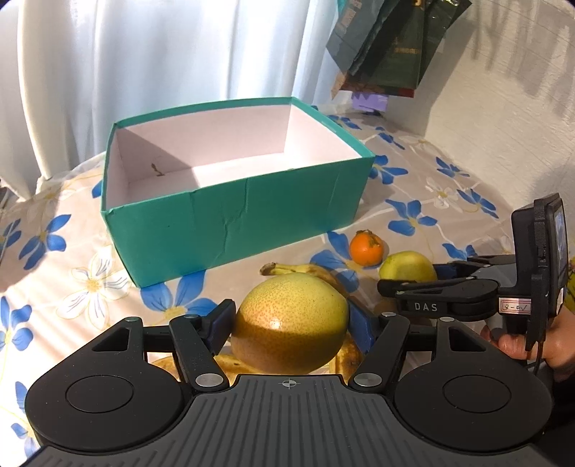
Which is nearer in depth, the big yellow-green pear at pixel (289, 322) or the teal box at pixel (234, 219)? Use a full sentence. Between the teal box at pixel (234, 219) and the big yellow-green pear at pixel (289, 322), the nearer to the camera turns out to be the big yellow-green pear.
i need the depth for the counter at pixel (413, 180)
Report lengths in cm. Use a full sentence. The counter at pixel (413, 180) has a depth from the camera of 47.9 cm.
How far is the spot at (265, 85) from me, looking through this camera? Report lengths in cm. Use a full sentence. The spot at (265, 85) has a depth from the camera of 59.2 cm.
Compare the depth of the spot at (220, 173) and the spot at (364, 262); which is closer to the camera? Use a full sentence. Checking the spot at (220, 173) against the spot at (364, 262), the one with less depth is the spot at (364, 262).
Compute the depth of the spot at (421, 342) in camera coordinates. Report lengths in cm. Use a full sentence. The range from the camera to the spot at (421, 342) is 8.3 cm.
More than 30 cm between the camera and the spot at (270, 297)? No.
